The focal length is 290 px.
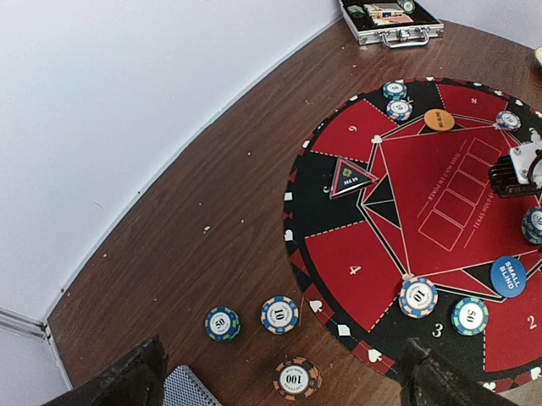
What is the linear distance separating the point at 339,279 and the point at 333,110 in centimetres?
28.2

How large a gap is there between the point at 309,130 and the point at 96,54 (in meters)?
0.36

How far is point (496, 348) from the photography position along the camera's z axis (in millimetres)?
212

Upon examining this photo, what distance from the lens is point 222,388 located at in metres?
0.28

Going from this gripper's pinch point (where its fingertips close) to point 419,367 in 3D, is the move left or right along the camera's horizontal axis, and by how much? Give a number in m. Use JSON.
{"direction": "right", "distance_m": 0.044}

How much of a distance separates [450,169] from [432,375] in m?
0.34

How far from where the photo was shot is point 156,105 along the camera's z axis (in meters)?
0.45

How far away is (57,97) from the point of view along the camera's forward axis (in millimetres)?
317

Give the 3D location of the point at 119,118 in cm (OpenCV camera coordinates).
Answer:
(-26.9, -15.6, 41.4)

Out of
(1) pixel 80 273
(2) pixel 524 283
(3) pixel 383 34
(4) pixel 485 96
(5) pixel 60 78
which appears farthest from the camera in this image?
(3) pixel 383 34

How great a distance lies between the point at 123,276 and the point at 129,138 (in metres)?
0.24

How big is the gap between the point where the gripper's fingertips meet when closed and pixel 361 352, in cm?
20.6

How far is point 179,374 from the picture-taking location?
28.1cm

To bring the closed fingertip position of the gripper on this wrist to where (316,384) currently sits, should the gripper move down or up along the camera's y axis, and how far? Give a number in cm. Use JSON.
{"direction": "down", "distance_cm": 10.9}

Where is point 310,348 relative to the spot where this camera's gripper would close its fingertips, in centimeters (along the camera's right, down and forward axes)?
(3.2, 9.2, 18.5)

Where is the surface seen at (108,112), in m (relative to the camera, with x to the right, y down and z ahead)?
(-0.280, -0.162, 0.394)

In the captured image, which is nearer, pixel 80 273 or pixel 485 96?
pixel 485 96

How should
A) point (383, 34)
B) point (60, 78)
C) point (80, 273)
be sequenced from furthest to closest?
point (383, 34) > point (80, 273) > point (60, 78)

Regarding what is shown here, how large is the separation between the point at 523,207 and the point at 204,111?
561 millimetres

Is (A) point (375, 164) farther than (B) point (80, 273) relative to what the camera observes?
No

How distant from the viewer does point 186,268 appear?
373 mm

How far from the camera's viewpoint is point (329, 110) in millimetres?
450

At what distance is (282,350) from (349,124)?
0.33 meters

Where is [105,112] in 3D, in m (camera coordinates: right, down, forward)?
(-0.284, -0.163, 0.389)

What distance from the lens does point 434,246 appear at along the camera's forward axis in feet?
0.95

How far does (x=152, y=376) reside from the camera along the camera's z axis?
0.267 feet

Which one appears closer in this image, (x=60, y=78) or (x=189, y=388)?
(x=189, y=388)
